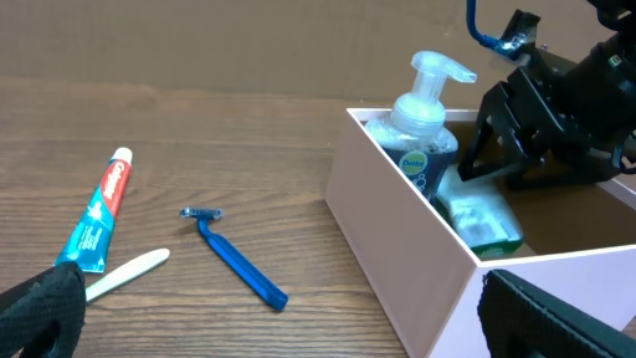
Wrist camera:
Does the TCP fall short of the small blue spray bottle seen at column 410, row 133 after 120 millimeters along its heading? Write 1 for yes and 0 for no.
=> 1
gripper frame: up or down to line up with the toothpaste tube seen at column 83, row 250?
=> down
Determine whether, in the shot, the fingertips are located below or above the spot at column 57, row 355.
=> above
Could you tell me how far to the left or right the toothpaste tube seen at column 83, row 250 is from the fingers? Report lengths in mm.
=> 148 left
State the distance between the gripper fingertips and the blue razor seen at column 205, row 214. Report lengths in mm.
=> 267
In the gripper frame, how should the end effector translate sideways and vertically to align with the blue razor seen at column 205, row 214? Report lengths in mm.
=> 70 left, 140 down
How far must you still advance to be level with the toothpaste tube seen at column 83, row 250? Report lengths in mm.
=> 157
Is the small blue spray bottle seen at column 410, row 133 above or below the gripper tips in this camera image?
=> above
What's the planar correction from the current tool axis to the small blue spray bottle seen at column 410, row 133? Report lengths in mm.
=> 101 right, 66 down
